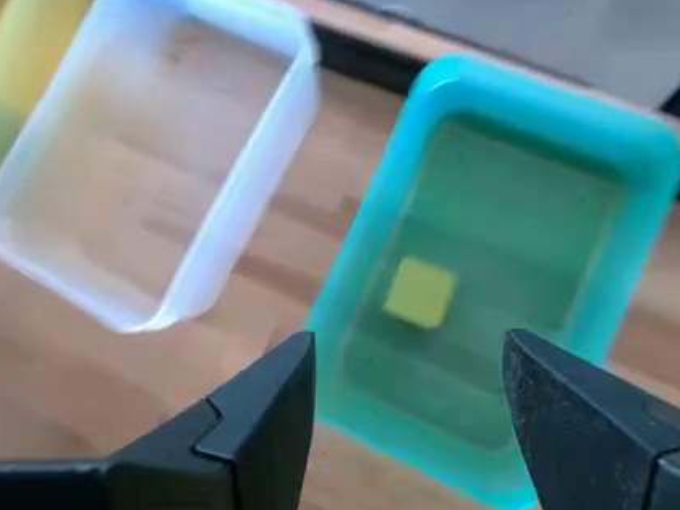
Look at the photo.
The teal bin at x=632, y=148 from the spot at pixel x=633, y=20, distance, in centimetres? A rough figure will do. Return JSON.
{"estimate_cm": 79}

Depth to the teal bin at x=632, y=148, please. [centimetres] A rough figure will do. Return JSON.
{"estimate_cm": 26}

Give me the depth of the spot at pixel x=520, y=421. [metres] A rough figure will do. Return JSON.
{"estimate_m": 0.09}

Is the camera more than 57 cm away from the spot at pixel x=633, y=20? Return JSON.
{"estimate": true}

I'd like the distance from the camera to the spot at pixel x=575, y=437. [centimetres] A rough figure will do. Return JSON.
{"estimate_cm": 7}

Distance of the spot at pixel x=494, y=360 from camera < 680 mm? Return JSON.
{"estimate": true}

